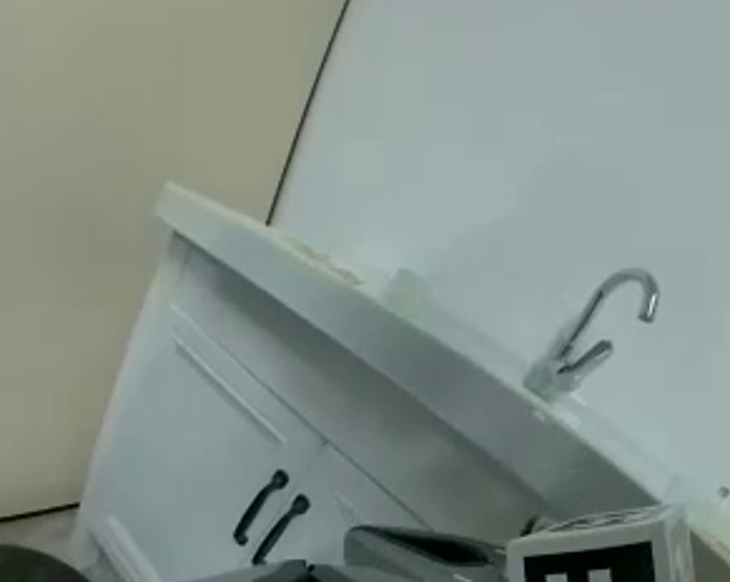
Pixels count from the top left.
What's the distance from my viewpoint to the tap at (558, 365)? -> approximately 0.58 m
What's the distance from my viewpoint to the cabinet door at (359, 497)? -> approximately 0.31 m
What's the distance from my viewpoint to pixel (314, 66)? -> approximately 0.99 m
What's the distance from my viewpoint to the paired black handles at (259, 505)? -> approximately 0.34 m
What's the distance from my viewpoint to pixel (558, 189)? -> approximately 0.72 m
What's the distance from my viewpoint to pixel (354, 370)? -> approximately 0.33 m
